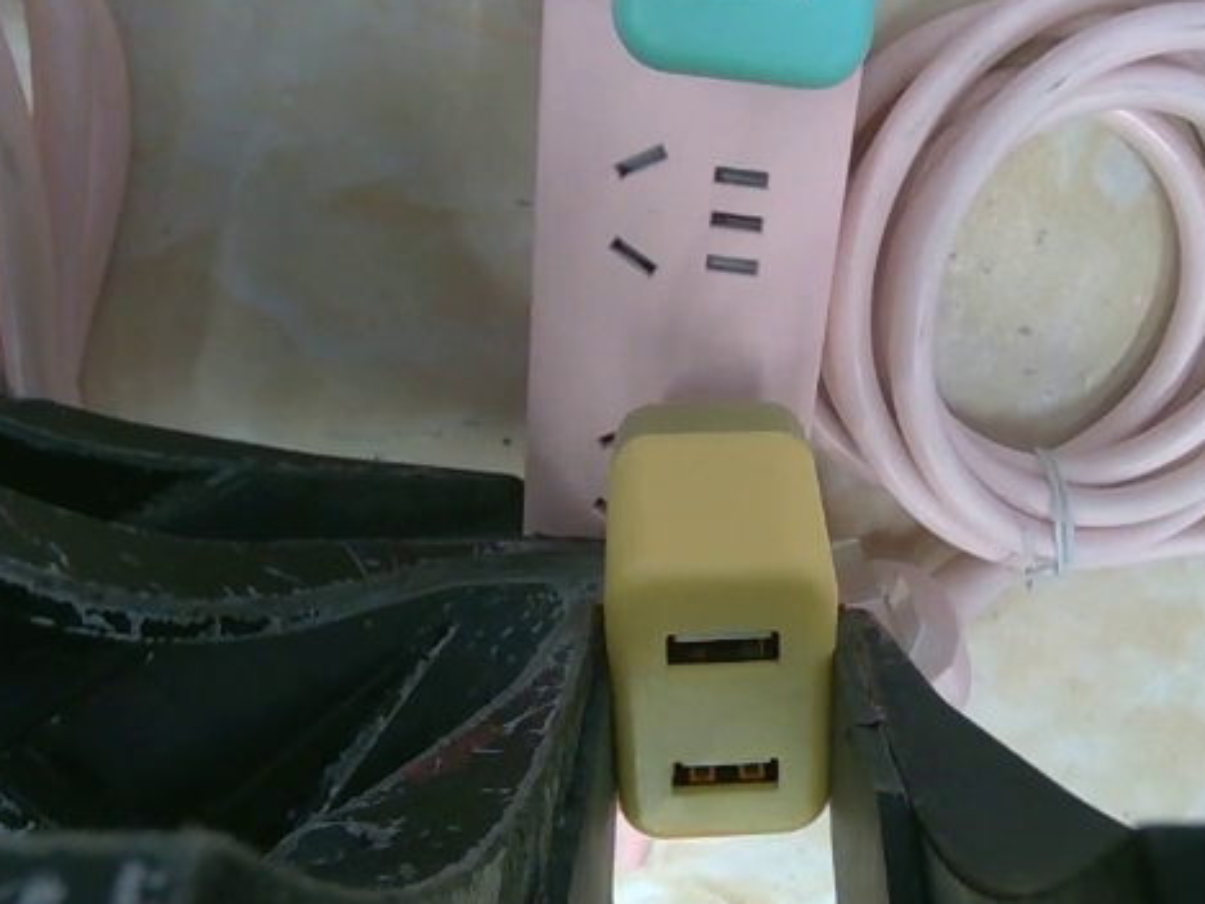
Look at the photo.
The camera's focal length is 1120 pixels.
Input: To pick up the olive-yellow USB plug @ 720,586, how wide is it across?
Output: About 2.5 cm, judging by the image.
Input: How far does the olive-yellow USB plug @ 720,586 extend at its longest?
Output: Around 5.4 cm long.
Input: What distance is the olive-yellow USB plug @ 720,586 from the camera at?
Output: Its depth is about 11.8 cm.
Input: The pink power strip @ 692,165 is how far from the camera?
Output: Roughly 15.5 cm from the viewpoint.
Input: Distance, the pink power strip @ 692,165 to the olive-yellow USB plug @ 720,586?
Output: It comes to 6.6 cm.
